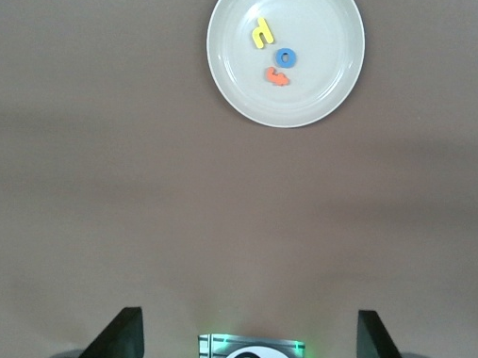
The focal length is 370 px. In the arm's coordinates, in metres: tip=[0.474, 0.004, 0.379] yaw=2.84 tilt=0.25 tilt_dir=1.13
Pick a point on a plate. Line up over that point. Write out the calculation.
Plate: pixel (288, 82)
Where the gripper would land: (275, 132)
Error right in the image ≈ 0.019 m
Error up in the image ≈ 0.070 m
Image right, in the arm's axes = (cos(yaw), sin(yaw)) = (cos(2.84), sin(2.84)) = (-0.955, 0.297)
Image up, in the arm's axes = (-sin(yaw), cos(yaw)) = (-0.297, -0.955)
Move = error right × image right + error up × image up = 0.019 × (-0.955, 0.297) + 0.070 × (-0.297, -0.955) = (-0.039, -0.061) m
Target = tip + move = (0.474, 0.004) + (-0.039, -0.061) = (0.435, -0.057) m
Length of the move = √((-0.039)² + (-0.061)²) = 0.072 m
Lined up before moving (within 0.02 m)? 0.072 ≥ 0.02, so no
